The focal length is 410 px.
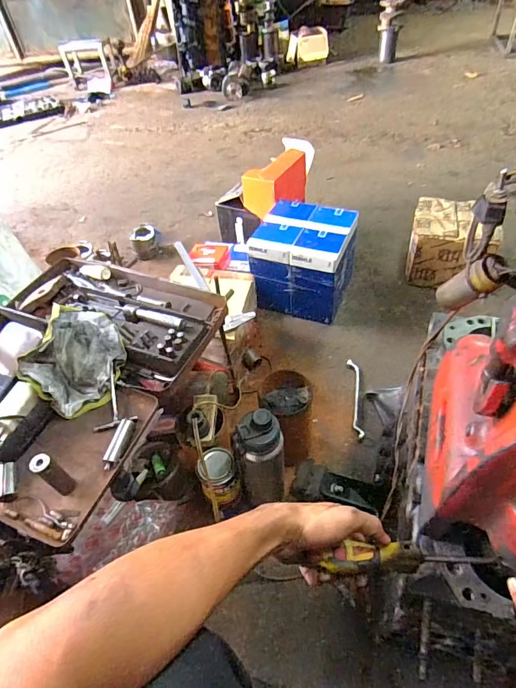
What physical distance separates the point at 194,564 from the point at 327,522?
0.144m

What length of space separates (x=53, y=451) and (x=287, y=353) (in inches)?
26.27

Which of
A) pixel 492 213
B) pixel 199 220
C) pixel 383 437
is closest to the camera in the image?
pixel 492 213

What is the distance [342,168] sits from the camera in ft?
5.920

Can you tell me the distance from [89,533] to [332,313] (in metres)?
0.768

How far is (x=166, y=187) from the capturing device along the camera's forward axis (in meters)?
1.774

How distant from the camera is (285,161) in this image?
1.223 m

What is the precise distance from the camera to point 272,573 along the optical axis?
2.435ft

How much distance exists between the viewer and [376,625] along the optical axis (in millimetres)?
661

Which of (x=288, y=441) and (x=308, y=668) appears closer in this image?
(x=308, y=668)

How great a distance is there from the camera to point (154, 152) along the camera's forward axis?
2.020 metres

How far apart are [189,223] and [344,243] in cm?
73.9

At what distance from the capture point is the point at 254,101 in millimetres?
2383

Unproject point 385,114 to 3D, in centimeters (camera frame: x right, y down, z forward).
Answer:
(68.0, -122.1, 220.5)

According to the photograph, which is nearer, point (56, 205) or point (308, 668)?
point (308, 668)

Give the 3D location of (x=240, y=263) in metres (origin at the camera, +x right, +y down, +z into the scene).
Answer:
(-0.050, -0.229, 1.181)

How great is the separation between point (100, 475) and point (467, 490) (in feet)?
1.339

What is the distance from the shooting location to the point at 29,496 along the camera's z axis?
50.1 centimetres

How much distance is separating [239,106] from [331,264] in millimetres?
1799

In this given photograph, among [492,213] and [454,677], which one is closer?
[492,213]

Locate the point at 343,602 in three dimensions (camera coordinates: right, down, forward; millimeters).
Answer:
(143, 431, 692)

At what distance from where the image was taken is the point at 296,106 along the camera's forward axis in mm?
2335

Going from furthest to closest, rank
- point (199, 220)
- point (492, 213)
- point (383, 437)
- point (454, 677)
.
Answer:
1. point (199, 220)
2. point (383, 437)
3. point (454, 677)
4. point (492, 213)
